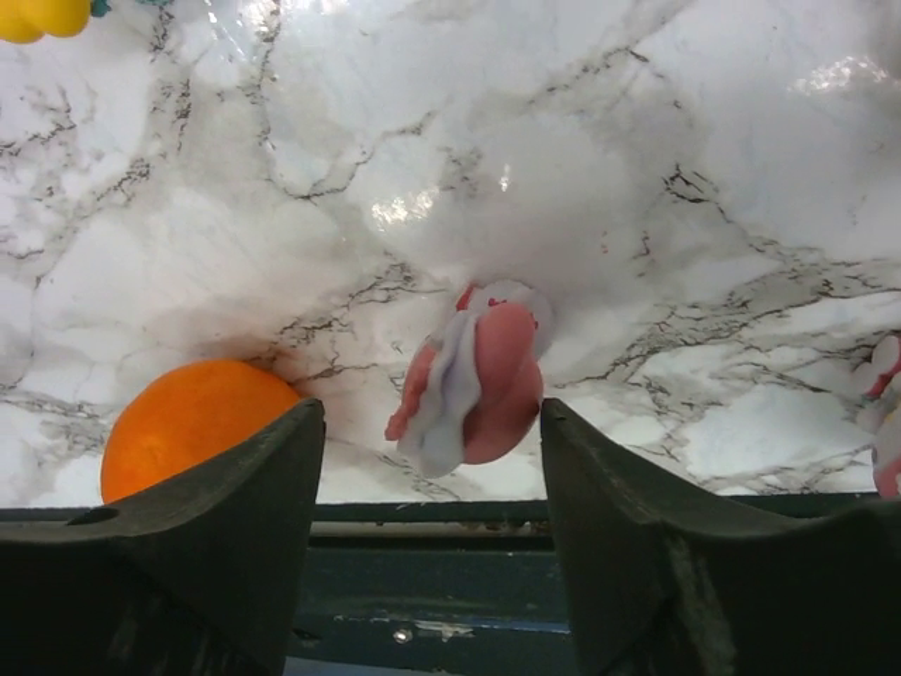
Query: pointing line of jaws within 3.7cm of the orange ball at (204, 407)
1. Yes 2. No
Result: 2
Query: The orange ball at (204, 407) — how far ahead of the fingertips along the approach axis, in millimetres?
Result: 21mm
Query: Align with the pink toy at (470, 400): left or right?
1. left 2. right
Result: 2
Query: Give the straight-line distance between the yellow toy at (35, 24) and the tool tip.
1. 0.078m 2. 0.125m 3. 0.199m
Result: 2
